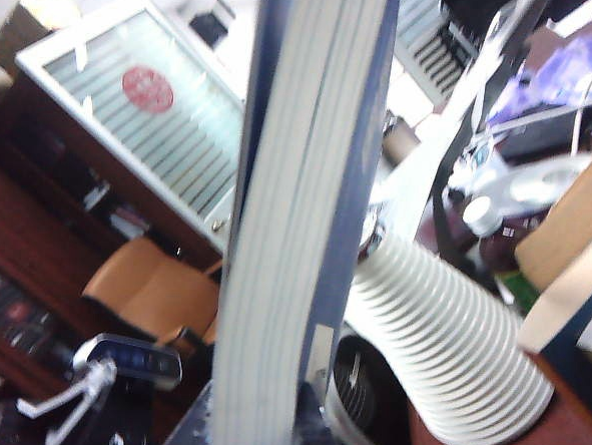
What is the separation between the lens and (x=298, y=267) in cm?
7.8

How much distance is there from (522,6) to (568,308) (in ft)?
1.36

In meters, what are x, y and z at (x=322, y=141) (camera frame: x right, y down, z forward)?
(0.004, -0.013, 0.075)

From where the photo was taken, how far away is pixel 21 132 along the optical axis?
2735mm

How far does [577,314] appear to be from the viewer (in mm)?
240

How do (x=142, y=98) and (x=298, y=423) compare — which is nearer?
(x=298, y=423)

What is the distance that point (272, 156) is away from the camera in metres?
0.07

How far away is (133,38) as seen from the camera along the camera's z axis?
2.41 m

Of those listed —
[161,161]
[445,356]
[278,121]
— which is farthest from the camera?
[161,161]

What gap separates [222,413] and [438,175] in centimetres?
55.4

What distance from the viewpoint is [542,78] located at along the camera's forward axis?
864 mm

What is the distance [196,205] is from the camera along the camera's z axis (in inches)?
93.77

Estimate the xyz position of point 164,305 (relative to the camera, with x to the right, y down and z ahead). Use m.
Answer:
(-0.758, 0.477, 2.649)

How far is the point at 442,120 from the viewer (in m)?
0.62

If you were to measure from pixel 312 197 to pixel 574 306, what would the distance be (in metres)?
0.23

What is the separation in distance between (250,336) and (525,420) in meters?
0.48

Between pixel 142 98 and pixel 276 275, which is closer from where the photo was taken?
pixel 276 275

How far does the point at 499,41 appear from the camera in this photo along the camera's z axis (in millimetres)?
535

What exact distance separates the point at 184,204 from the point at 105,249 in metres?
0.86

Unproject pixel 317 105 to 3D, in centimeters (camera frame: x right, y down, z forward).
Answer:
(0.3, -1.9, 7.3)

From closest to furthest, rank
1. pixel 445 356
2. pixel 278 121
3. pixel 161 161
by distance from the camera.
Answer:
pixel 278 121 < pixel 445 356 < pixel 161 161

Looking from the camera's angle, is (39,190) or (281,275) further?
(39,190)

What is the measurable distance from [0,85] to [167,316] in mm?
1583
